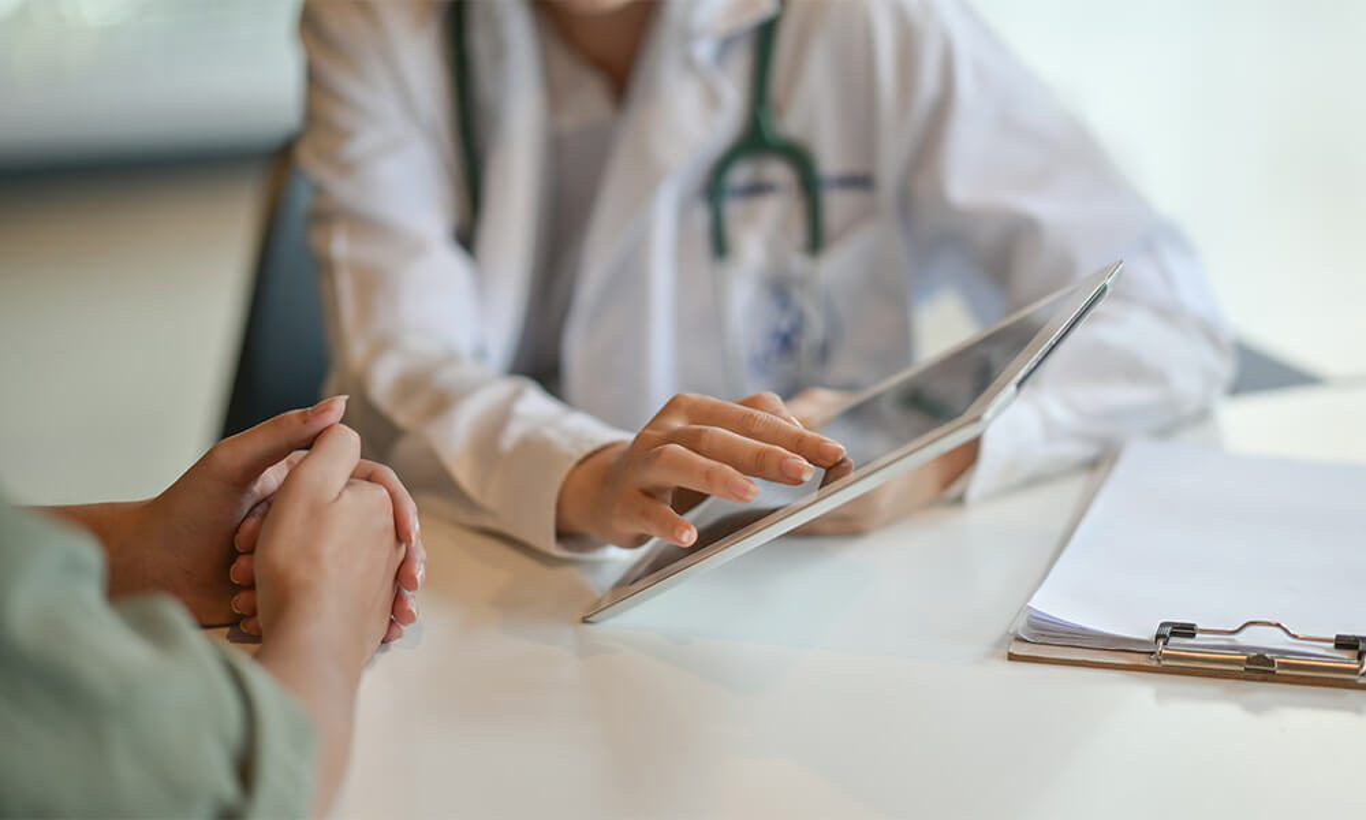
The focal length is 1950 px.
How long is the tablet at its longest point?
About 0.245 m.
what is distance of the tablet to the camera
About 0.805 m.
